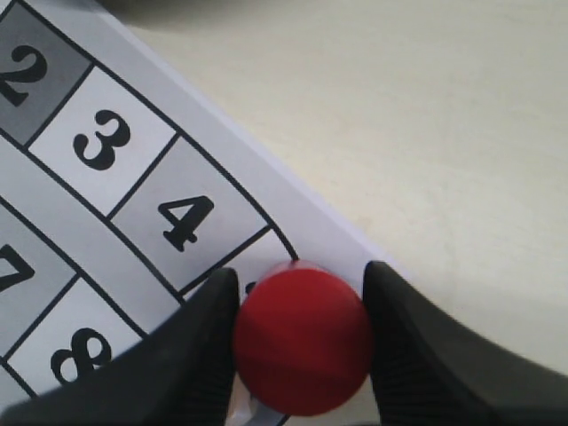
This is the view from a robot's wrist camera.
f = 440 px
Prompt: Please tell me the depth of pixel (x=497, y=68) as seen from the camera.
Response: 16.5 cm

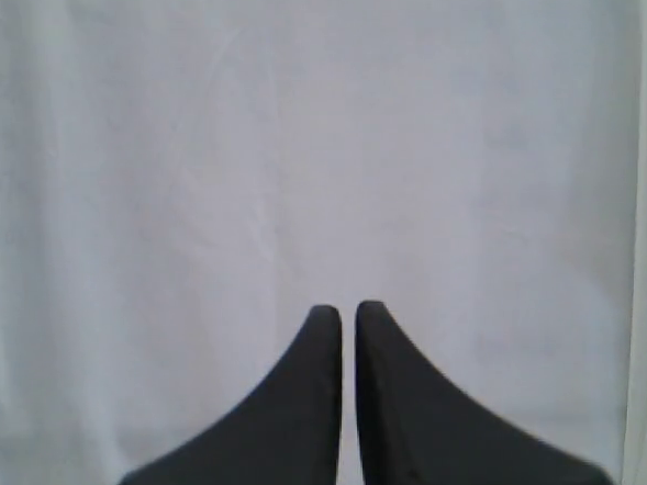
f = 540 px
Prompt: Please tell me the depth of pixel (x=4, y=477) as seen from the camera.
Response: 81.9 cm

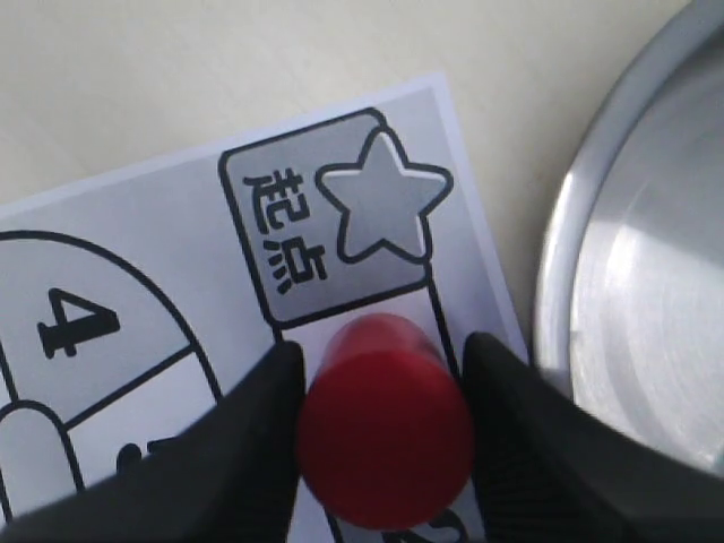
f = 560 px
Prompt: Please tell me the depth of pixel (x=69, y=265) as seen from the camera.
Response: 15.8 cm

